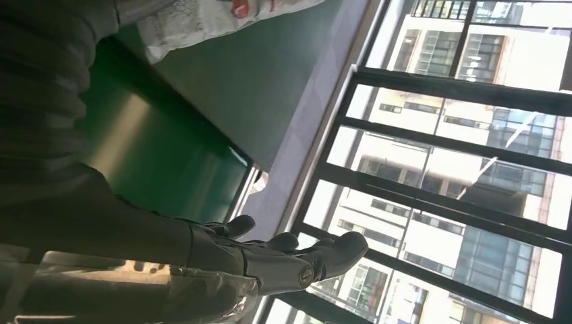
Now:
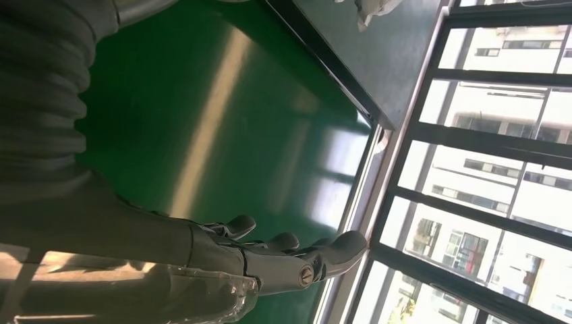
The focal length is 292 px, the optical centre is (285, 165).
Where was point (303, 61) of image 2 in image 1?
[148, 91]
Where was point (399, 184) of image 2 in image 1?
[305, 221]
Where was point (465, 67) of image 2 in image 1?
[370, 119]
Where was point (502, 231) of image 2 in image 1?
[393, 270]
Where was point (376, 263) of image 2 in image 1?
[277, 301]
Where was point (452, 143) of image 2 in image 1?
[354, 185]
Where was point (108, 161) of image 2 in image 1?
out of view
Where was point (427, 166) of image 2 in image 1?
[334, 204]
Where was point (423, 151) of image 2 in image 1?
[331, 190]
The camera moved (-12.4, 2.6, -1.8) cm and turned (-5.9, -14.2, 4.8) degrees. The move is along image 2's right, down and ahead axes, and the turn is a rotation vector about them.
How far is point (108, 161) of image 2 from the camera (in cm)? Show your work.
Same point in image 1: out of view, so can't triangulate
Estimated depth ~ 27.2 cm
